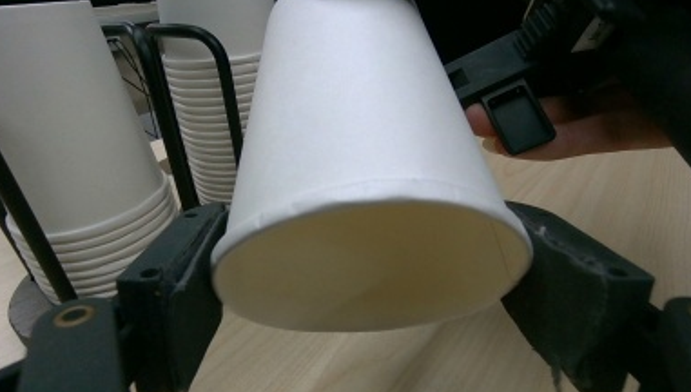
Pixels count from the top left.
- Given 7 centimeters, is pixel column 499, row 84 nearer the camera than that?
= No
